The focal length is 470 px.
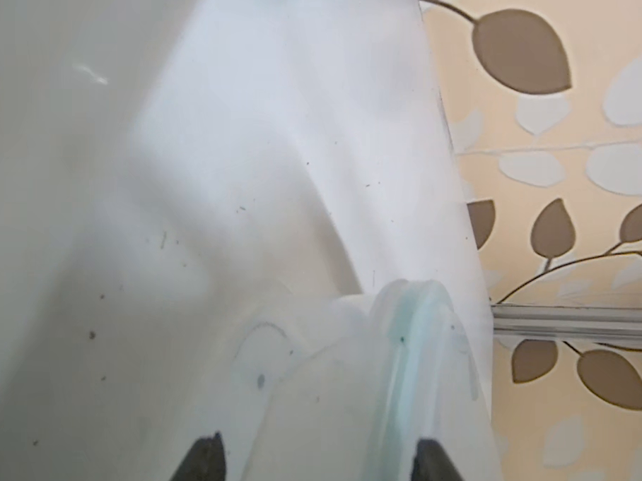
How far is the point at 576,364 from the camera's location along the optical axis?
2.337 feet

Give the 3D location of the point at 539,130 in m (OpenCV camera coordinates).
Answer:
(0.240, -0.115, 0.512)

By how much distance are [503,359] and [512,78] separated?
0.44 m

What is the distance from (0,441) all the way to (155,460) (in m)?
0.04

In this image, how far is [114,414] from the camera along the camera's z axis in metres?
0.11

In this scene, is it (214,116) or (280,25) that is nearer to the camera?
(214,116)

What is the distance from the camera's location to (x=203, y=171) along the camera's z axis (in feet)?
0.47

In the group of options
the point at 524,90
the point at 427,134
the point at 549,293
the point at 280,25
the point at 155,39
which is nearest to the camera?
the point at 155,39

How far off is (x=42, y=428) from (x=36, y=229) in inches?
1.48

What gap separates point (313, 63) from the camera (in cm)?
21.1

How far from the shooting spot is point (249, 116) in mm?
164

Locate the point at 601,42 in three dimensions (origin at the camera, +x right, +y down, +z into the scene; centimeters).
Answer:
(26.0, -17.4, 42.5)

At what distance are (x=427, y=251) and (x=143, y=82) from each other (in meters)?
0.30

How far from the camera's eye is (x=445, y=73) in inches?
19.10

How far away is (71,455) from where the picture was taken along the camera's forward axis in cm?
10.5

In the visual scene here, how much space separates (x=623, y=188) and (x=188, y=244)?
0.56 meters

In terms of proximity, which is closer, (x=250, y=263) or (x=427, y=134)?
(x=250, y=263)

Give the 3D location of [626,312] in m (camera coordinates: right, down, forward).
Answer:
(0.440, 0.094, 0.692)

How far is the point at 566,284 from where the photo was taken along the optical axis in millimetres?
690

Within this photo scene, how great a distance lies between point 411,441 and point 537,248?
0.62m

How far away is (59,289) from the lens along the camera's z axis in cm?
10.2

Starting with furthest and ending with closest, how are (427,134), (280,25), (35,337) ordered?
1. (427,134)
2. (280,25)
3. (35,337)

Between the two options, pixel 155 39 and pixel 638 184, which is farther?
pixel 638 184
